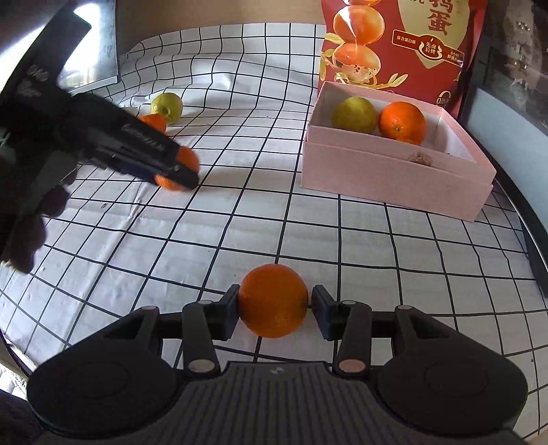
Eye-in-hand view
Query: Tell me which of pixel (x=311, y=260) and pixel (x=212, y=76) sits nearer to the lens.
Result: Pixel (x=311, y=260)
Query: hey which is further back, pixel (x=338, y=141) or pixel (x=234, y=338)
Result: Pixel (x=338, y=141)
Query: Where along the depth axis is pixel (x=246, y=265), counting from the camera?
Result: 18.7 cm
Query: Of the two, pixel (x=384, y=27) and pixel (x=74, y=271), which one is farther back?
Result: Pixel (x=384, y=27)
